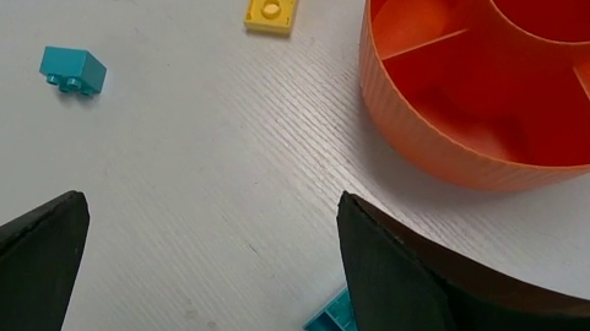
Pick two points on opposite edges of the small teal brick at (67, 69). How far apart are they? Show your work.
Physical span ≈ 4.2 cm
Endpoints: (41, 66), (104, 75)
Span in pixels = sqrt((104 - 41)^2 + (75 - 66)^2) = 64 px
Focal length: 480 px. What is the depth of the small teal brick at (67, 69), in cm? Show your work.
Distance = focal length * physical span / span in pixels = 480 * 4.2 / 64 = 31.5 cm
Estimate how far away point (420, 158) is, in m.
0.249
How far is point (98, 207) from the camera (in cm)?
32.3
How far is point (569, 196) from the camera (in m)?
0.275
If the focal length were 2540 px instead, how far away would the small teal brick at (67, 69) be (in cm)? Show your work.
Distance = focal length * physical span / span in pixels = 2540 * 4.2 / 64 = 166.7 cm
